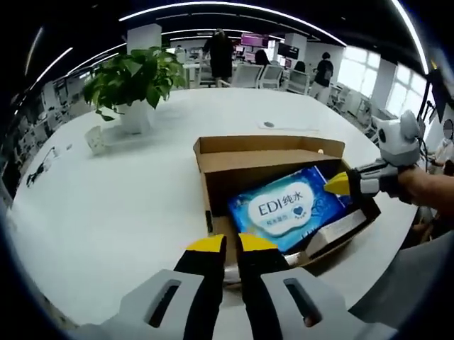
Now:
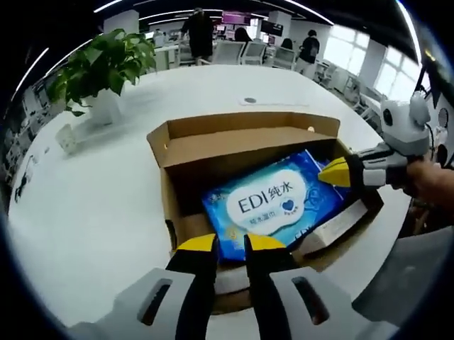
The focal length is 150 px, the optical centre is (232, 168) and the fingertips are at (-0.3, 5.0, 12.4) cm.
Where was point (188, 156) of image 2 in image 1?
[221, 166]
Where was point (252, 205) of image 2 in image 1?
[270, 209]
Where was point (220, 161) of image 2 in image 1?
[245, 173]
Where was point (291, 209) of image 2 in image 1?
[301, 214]
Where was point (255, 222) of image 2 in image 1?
[270, 223]
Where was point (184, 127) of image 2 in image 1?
[213, 144]
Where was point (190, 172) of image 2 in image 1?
[220, 180]
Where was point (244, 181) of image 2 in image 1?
[263, 190]
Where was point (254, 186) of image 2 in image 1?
[271, 194]
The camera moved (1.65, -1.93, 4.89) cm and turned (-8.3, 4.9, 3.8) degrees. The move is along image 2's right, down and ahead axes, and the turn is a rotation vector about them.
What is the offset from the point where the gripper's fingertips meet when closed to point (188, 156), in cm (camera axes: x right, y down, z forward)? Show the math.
Same point in image 1: (221, 166)
Lens distortion: too large to triangulate
Estimated depth ≈ 17.6 cm
Right of the camera ≈ -5.3 cm
Down from the camera ≈ -1.5 cm
Offset = (right, down, depth) − fingertips = (-5.3, -1.5, 17.6) − (-0.3, 5.0, 12.4) = (-5.0, -6.5, 5.2) cm
Between the fingers? no
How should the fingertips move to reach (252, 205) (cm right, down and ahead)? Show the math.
Same point in image 1: (270, 209)
Lens distortion: too large to triangulate
Estimated depth ≈ 18.2 cm
Right of the camera ≈ 2.6 cm
Down from the camera ≈ 4.6 cm
Offset = (right, down, depth) − fingertips = (2.6, 4.6, 18.2) − (-0.3, 5.0, 12.4) = (2.9, -0.4, 5.8) cm
Between the fingers? no
